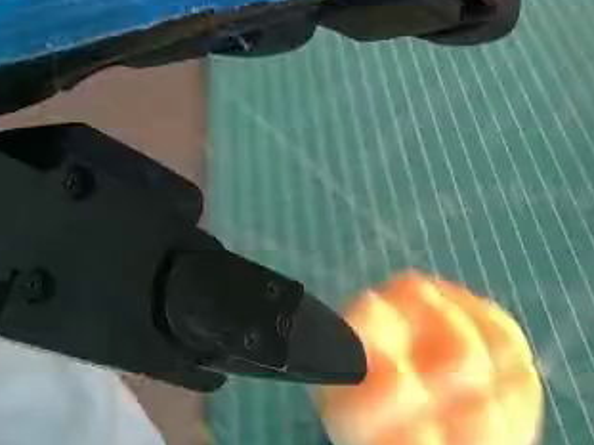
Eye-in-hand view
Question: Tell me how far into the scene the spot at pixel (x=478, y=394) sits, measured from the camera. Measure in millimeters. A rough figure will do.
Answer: About 212 mm

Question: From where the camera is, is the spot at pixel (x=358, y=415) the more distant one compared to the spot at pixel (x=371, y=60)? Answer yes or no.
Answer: No

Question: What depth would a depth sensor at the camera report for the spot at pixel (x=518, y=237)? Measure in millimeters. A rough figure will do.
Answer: About 309 mm

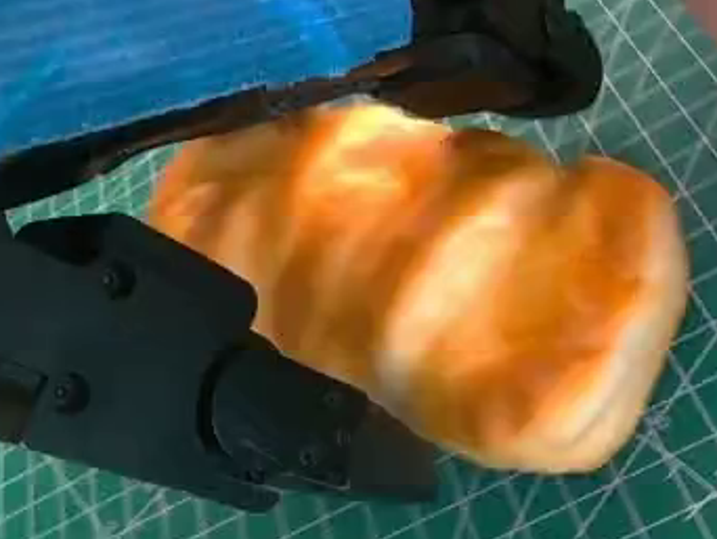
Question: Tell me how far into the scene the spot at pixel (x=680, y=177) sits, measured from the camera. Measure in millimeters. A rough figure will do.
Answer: About 172 mm

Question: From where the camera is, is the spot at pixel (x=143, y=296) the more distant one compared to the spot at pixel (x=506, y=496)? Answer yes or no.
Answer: No

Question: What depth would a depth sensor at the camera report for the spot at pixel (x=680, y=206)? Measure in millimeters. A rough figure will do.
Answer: About 168 mm

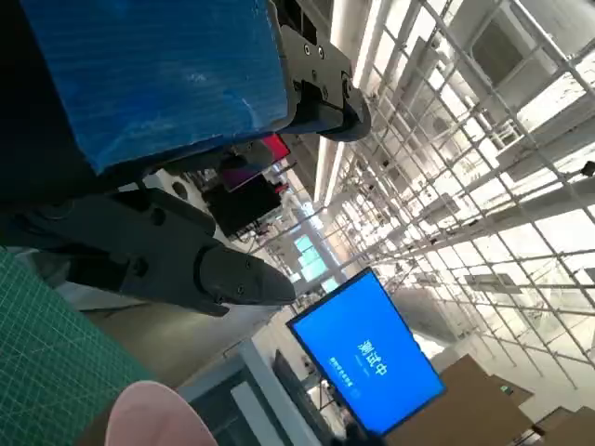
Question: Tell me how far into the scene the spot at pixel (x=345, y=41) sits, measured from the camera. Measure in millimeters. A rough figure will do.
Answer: About 4073 mm

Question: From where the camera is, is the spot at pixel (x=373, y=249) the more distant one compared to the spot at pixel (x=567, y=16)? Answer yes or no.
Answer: Yes

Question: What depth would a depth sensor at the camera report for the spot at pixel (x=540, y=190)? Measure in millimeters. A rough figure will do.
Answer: About 3176 mm

